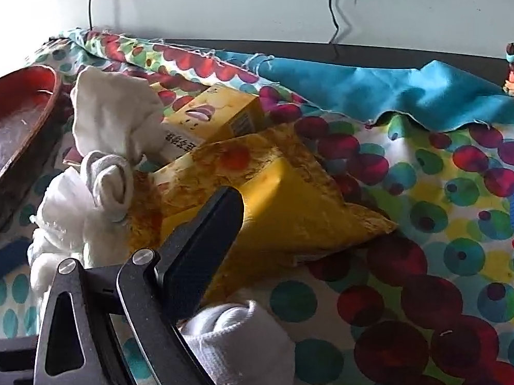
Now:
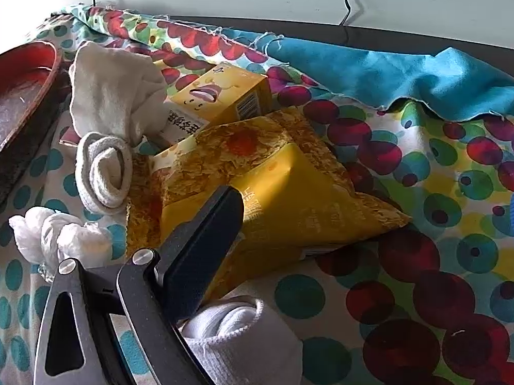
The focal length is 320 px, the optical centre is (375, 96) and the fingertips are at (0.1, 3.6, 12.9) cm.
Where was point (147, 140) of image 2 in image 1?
[147, 158]
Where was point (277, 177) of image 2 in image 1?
[267, 189]
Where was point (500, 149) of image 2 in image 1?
[486, 156]
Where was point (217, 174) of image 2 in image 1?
[213, 188]
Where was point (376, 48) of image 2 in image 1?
[364, 64]
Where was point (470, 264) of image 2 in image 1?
[457, 267]
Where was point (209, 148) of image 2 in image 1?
[204, 164]
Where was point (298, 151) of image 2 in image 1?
[287, 165]
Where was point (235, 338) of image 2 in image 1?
[228, 333]
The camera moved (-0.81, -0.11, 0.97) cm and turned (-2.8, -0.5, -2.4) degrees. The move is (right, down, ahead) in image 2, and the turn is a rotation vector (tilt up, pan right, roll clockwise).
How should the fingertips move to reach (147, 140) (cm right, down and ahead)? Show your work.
In image 1: (147, 158)
Lens distortion: too large to triangulate
Depth ≈ 15.6 cm
Right of the camera ≈ -13.8 cm
Down from the camera ≈ 2.7 cm
Offset = (right, down, depth) - fingertips = (-13.8, 2.7, 15.6) - (0.1, 3.6, 12.9) = (-13.9, -0.9, 2.7) cm
Would closing now pinch that exact spot? no
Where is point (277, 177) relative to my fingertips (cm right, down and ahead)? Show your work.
In image 1: (267, 189)
Lens distortion: too large to triangulate
Depth ≈ 13.7 cm
Right of the camera ≈ -4.5 cm
Down from the camera ≈ 3.7 cm
Offset = (right, down, depth) - fingertips = (-4.5, 3.7, 13.7) - (0.1, 3.6, 12.9) = (-4.6, 0.1, 0.8) cm
Would closing now pinch that exact spot? maybe
